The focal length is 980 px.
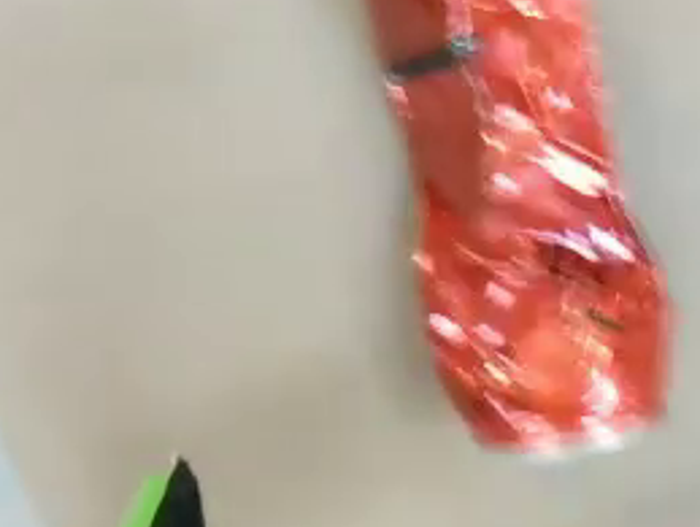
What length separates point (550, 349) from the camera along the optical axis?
0.733 feet

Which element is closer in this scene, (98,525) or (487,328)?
(487,328)

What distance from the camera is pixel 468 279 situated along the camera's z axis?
22.8 cm

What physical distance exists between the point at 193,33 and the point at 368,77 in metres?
0.048

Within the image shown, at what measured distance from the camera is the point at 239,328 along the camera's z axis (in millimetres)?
263

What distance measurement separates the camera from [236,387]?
264mm

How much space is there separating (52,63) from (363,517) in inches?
5.96

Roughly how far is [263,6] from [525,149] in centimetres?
8.5

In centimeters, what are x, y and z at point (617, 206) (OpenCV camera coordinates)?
(6.3, -1.3, 22.4)

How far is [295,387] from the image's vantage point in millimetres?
265

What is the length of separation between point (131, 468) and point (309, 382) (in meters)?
0.056

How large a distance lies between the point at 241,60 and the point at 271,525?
0.420 feet

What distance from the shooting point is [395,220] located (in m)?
0.262

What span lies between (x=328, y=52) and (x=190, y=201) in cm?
5.4

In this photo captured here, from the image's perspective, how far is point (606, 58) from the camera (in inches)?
10.30

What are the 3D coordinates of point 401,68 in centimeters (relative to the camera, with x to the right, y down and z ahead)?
(1.2, -4.7, 23.2)

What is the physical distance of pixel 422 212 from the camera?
237 mm

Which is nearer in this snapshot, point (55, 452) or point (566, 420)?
point (566, 420)

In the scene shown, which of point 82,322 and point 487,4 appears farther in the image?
point 82,322

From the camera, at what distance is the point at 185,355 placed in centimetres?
26.3

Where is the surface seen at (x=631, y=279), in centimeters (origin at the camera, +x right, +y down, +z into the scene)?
(6.6, 0.4, 22.5)
